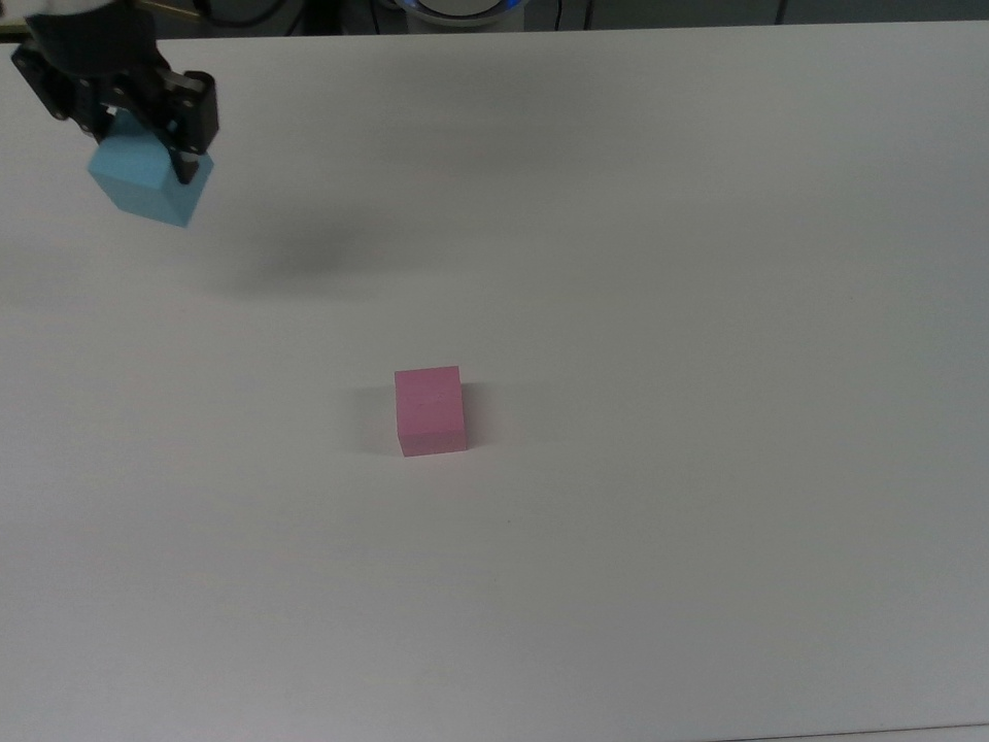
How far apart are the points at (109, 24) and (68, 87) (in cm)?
13.6
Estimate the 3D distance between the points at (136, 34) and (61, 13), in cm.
4.4
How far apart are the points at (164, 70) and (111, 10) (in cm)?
6.6
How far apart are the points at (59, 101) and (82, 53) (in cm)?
10.8
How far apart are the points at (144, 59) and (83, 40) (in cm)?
4.3
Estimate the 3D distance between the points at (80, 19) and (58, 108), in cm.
13.3
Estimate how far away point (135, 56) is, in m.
0.595
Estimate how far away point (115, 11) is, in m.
0.564
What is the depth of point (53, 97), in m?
0.658
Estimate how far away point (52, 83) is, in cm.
65.4
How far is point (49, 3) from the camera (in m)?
0.534
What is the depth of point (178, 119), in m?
0.674
